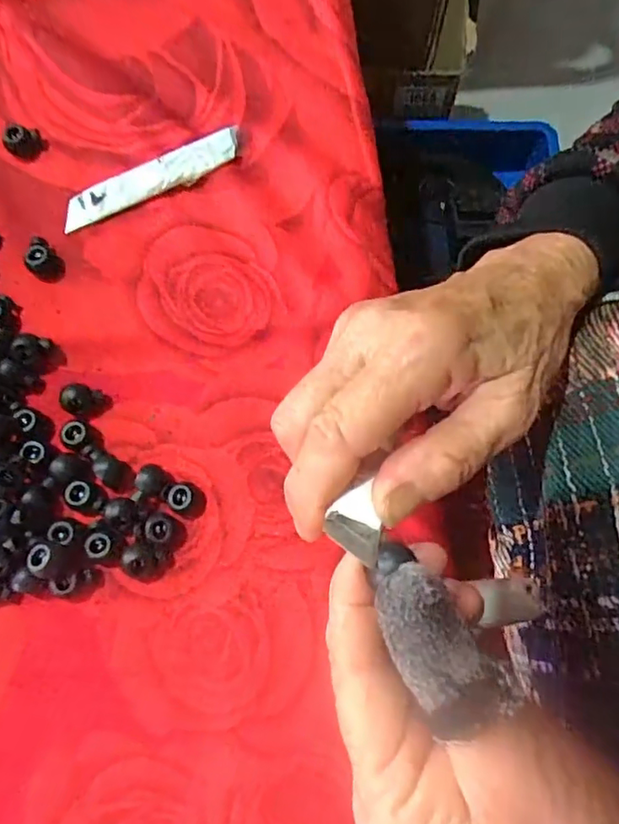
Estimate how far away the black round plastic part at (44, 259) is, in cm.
28.7
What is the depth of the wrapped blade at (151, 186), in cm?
30.2
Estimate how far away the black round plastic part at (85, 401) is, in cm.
27.5
